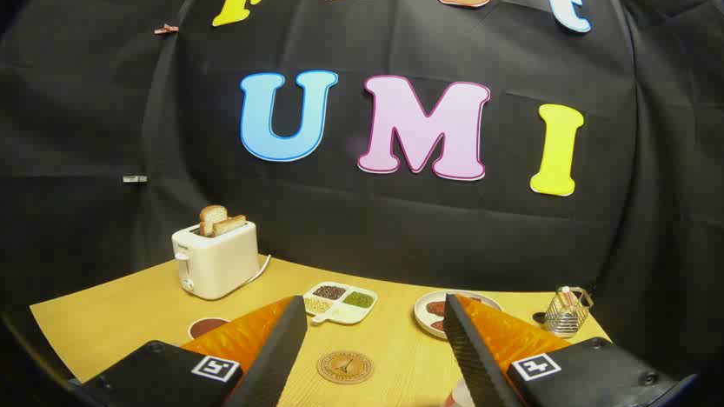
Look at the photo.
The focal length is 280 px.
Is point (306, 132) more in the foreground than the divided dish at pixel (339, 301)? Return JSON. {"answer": false}
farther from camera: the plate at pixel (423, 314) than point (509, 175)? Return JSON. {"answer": false}
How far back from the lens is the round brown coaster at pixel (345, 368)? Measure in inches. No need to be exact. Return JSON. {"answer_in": 16}
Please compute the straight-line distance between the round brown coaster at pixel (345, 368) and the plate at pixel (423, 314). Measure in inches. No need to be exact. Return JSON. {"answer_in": 9}
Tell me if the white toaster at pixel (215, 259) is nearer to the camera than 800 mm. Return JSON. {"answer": true}
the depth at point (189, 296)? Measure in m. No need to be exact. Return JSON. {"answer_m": 0.55}
